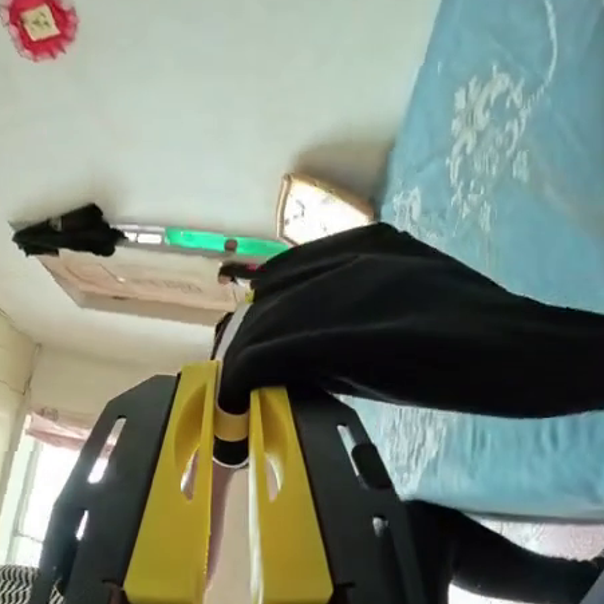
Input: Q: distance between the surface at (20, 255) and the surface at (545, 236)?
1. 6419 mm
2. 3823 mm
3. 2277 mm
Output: 3
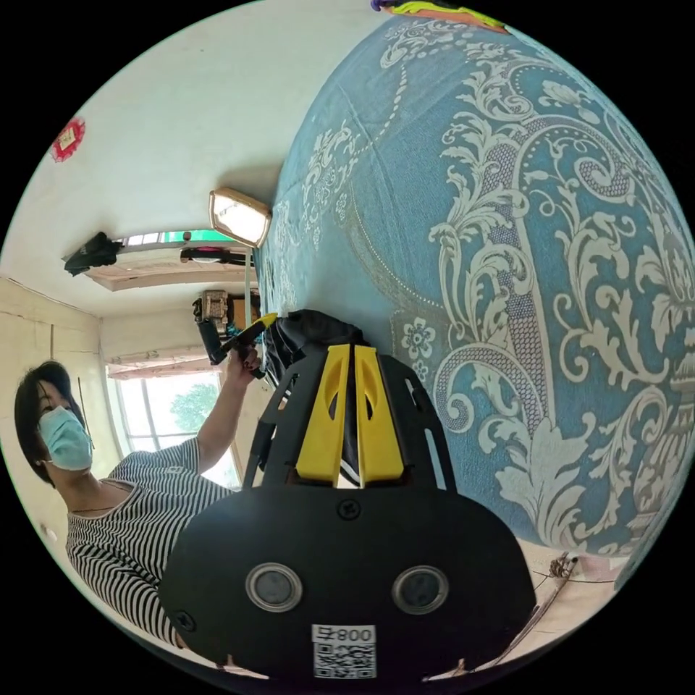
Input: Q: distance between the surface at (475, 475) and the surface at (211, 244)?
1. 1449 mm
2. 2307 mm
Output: 1
